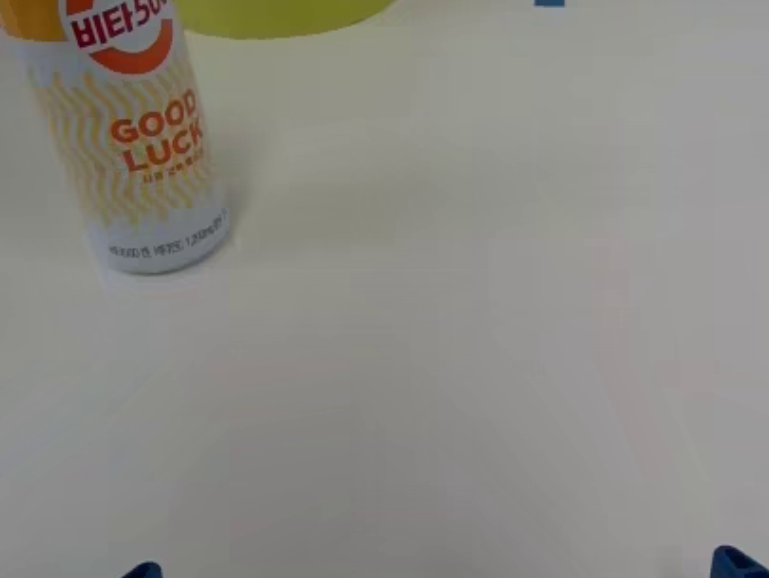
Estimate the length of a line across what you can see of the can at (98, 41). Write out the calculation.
True size ≈ 4.6 cm
Edge pixels: (25, 60), (179, 21)
Size in the image = √((179 − 25)² + (60 − 21)²) = 159 px
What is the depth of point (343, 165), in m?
0.327
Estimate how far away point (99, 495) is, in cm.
20.5
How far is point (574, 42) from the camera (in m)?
0.417
